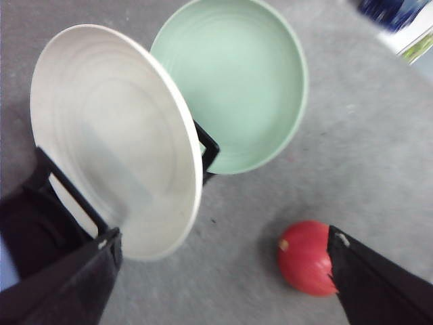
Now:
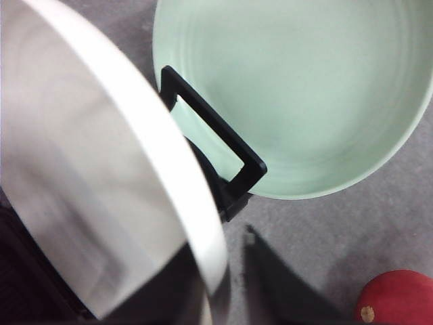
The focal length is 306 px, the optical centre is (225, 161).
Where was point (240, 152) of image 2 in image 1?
[204, 140]
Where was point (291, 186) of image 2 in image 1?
[235, 166]
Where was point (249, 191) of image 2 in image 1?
[209, 170]
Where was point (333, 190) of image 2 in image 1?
[260, 164]
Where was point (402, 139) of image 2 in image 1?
[294, 129]
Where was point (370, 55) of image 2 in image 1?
[277, 85]
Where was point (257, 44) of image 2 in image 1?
[214, 77]
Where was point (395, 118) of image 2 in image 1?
[290, 118]
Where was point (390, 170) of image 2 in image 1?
[302, 168]
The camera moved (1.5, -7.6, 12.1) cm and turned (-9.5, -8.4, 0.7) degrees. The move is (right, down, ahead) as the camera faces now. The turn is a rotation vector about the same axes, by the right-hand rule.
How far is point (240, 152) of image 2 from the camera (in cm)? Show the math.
Match in image 1: (204, 140)
Lens distortion: small
With the camera's turn undone = (204, 140) rotated by (9.5, 8.4, -0.7) degrees = (249, 88)
Disparity in y = 88 - 152 = -64 px
Pixels from centre = 88 - 161 = -73 px
Depth = (focal length * move down - pixels from centre * move ahead) / disparity = (306 * (-7.6) - (-73) * 12.1) / (-64) = (-2325.6 - (-883.3)) / (-64) = -1442.3 / (-64) = 22.5 cm
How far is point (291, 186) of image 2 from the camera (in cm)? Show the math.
Match in image 1: (235, 166)
Lens distortion: small
With the camera's turn undone = (235, 166) rotated by (9.5, 8.4, -0.7) degrees = (281, 114)
Disparity in y = 114 - 186 = -72 px
Pixels from centre = 114 - 161 = -47 px
Depth = (focal length * move down - pixels from centre * move ahead) / disparity = (306 * (-7.6) - (-47) * 12.1) / (-72) = (-2325.6 - (-568.7)) / (-72) = -1756.9 / (-72) = 24.4 cm
